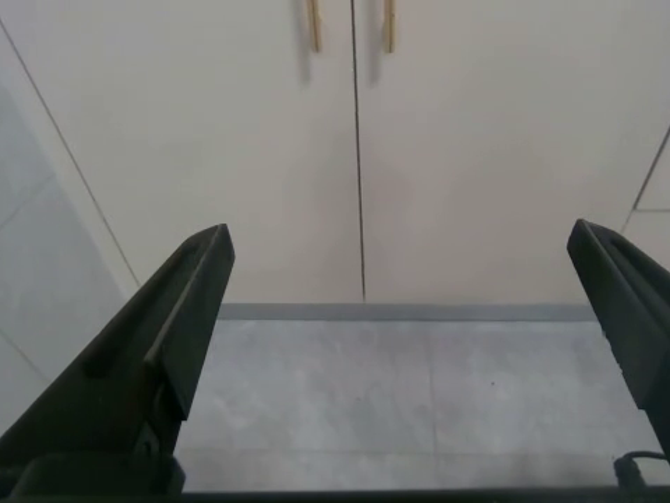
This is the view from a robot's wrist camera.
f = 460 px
Compared with point (x=247, y=35), is point (x=131, y=133) closer to the camera?

Nope

From the camera, how far is point (x=16, y=236)?

Approximately 59.0 cm.

Tell me whether point (x=387, y=331) is closer to the camera than point (x=187, y=211).

Nope

Guess how far point (x=536, y=415) is from the lens.

I'd say 72.6 cm.

How far is point (x=229, y=445) from where the picture was taken?

Its depth is about 73.7 cm.

What distance is there between point (x=187, y=211) and point (x=131, y=133)?

approx 13.0 cm

